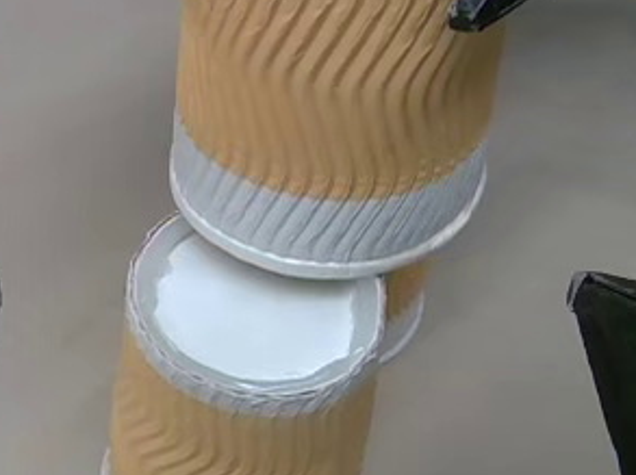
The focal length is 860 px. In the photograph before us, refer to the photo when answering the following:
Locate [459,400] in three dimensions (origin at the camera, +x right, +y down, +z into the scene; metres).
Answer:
(0.039, 0.046, 0.247)

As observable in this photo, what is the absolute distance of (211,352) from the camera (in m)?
0.160

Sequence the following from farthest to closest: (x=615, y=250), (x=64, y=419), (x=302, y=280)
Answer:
(x=615, y=250) → (x=64, y=419) → (x=302, y=280)

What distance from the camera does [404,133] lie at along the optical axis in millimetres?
149

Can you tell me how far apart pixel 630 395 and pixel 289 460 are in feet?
0.294

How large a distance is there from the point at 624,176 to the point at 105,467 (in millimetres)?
212

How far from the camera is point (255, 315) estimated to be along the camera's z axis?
16.6cm

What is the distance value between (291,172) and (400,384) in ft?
0.371

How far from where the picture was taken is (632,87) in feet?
1.183

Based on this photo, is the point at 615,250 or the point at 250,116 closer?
the point at 250,116

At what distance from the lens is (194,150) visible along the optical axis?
161 mm

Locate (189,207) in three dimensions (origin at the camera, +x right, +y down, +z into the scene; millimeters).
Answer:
(-25, -6, 167)

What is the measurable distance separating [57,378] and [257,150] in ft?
0.388

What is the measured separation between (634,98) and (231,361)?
254 millimetres

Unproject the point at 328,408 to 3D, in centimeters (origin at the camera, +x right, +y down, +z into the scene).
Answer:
(0.2, 3.3, 16.4)

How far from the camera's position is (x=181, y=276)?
169mm

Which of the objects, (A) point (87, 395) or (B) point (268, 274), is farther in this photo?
(A) point (87, 395)

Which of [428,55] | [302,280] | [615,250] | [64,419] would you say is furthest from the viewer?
[615,250]

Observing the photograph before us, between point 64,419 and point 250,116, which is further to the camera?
point 64,419

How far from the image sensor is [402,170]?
0.507 feet

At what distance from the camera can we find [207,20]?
143 mm

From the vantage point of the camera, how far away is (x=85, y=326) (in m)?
0.248

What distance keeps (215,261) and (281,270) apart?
0.053ft
